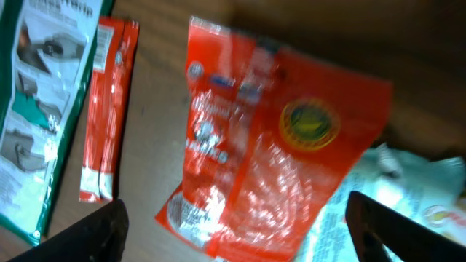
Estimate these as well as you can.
Query: If this image were displayed normally, would the orange packet at (x=117, y=31) show up on the right or left half?
Result: Left
Query: After spinning the image a half circle, would the green packet at (x=49, y=47) lie left or right of centre?
Result: Right
